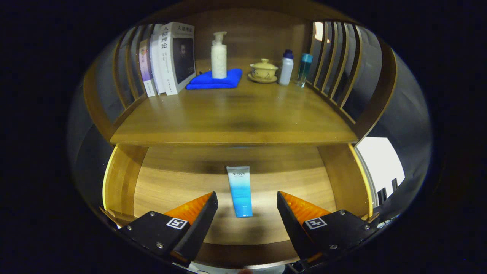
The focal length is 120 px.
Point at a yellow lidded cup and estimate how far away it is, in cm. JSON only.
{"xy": [263, 70], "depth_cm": 27.6}
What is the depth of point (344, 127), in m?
0.202
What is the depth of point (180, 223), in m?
0.061
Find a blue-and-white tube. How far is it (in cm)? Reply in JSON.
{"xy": [239, 190], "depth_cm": 22.4}
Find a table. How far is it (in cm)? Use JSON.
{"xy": [236, 113], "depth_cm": 21.1}
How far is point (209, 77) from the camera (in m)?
0.286
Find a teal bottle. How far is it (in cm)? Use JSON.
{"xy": [304, 69], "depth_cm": 28.7}
